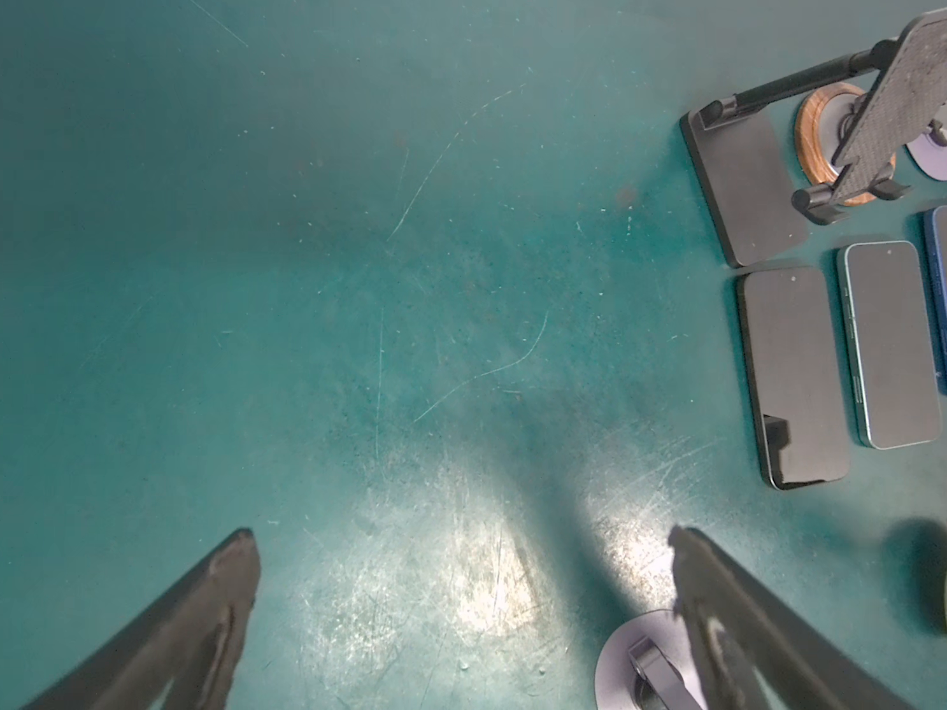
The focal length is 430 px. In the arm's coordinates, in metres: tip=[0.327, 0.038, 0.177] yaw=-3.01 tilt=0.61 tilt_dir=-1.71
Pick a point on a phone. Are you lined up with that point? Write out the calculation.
Phone: at (877, 268)
Going straight down, the gripper lands at: (409, 443)
Gap right in the picture ≈ 0.360 m
Gap up in the picture ≈ 0.114 m
Picture right, in the arm's axes = (cos(yaw), sin(yaw)) = (cos(-3.01), sin(-3.01)) = (-0.991, -0.131)
Picture up, in the arm's axes = (-sin(yaw), cos(yaw)) = (0.131, -0.991)
Move = gap right × picture right + gap up × picture up = 0.360 × (-0.991, -0.131) + 0.114 × (0.131, -0.991) = (-0.342, -0.160) m
Goal = tip + move = (0.327, 0.038) + (-0.342, -0.160) = (-0.015, -0.122) m
Length of the move = √((-0.342)² + (-0.160)²) = 0.378 m
Lined up (within 0.02 m)? 0.378 ≥ 0.02, so no
